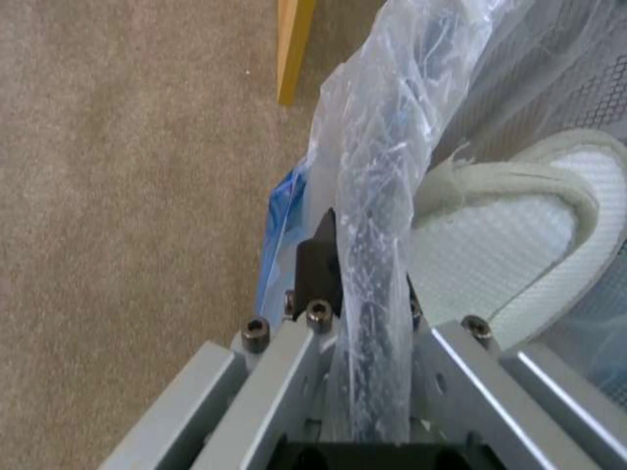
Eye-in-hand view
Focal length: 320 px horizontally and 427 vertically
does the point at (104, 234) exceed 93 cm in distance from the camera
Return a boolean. False
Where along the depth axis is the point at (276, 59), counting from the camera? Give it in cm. Depth: 59.8 cm.
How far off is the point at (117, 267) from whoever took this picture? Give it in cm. Roughly 41.3 cm from the viewpoint.
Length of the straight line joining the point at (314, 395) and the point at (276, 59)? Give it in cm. I'd say 58.2 cm.
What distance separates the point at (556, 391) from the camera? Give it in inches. Roughly 2.9 in from the viewpoint.
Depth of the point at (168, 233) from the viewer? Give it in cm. Depth: 44.4 cm.
